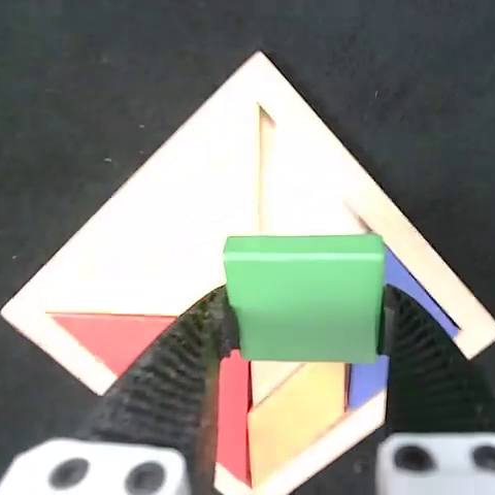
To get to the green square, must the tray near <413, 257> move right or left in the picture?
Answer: left
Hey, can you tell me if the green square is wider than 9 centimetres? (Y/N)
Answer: N.
